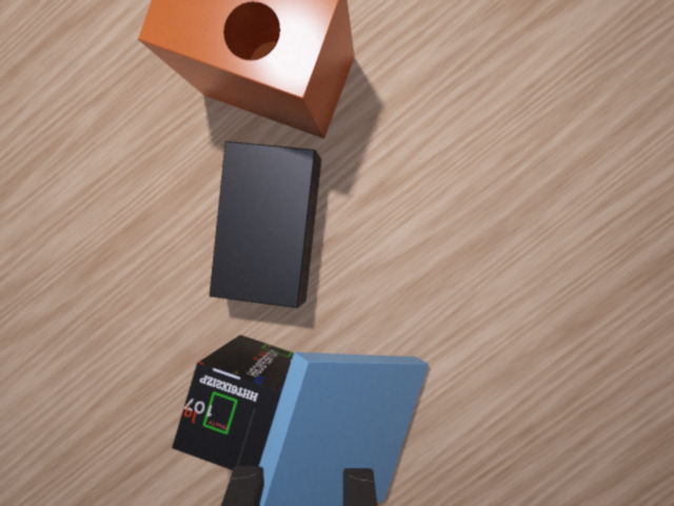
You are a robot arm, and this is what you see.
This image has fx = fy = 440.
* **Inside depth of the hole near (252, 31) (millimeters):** 40
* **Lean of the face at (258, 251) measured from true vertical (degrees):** 90
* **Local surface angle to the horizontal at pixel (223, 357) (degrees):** 90
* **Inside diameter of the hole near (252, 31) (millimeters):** 26
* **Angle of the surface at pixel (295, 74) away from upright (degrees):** 90
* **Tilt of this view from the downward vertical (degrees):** 6
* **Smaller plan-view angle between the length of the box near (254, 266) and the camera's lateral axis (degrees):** 84
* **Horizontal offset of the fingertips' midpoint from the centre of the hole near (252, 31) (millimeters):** 174
